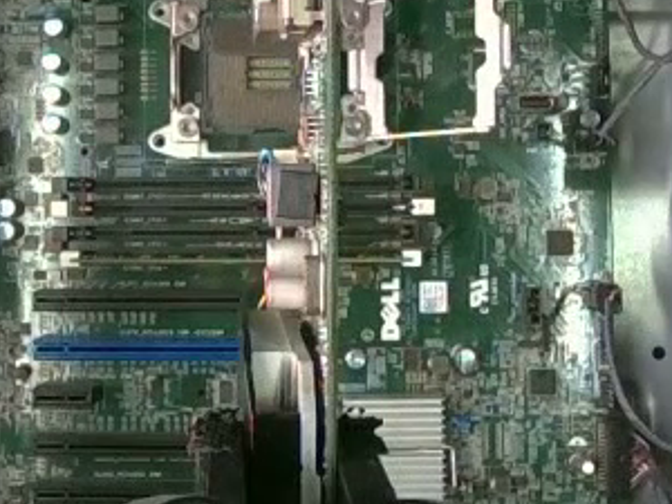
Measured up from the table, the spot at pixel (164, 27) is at 0.017 m.
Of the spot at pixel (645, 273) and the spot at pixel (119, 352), the spot at pixel (645, 273) is lower.
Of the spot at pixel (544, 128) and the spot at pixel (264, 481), the spot at pixel (264, 481) is higher.
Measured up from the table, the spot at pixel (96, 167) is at 0.016 m.
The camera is 0.389 m above the table.
